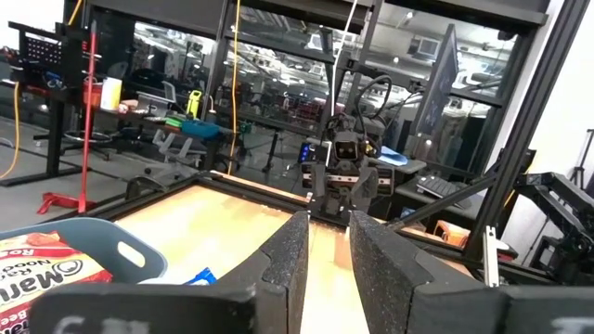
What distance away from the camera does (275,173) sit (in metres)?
3.503

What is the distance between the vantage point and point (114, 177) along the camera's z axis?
2950 mm

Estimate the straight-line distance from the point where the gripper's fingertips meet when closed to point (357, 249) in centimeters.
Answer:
1.9

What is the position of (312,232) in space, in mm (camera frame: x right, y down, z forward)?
(29, 145, 702)

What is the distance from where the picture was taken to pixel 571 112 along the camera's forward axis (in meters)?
2.736

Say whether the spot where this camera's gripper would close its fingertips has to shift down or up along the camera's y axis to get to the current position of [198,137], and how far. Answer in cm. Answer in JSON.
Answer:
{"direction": "up", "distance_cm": 24.8}

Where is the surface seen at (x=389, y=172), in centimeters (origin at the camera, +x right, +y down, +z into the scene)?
(16.8, 0.3, 56.5)

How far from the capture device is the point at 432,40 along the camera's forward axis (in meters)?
3.170

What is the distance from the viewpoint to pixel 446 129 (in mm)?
3192

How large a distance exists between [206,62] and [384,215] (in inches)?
108.74

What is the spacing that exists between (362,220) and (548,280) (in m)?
0.920

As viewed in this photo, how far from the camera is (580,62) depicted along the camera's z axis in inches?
107.08

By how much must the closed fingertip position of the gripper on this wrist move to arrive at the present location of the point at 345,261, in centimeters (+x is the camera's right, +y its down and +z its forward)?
(8.2, 16.4, 49.6)

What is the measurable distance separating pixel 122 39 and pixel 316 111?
221.4cm

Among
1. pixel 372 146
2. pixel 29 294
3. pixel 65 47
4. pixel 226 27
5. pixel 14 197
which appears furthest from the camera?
pixel 226 27

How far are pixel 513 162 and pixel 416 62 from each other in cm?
288.3

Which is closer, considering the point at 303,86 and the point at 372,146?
the point at 372,146

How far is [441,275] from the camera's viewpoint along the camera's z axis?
62 mm

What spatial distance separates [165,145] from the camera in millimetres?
3029

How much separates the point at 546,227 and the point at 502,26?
7.026 ft

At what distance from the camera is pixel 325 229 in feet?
2.439

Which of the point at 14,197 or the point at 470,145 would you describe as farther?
the point at 470,145

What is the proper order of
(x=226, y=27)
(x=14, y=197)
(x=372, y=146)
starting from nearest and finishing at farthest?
1. (x=372, y=146)
2. (x=14, y=197)
3. (x=226, y=27)

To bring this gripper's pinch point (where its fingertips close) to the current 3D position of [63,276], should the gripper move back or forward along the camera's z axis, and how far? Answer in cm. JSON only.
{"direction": "forward", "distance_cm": 13.3}

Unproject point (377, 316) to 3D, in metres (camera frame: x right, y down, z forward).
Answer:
(0.020, 0.038, 0.077)

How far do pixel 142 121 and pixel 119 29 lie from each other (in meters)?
1.789
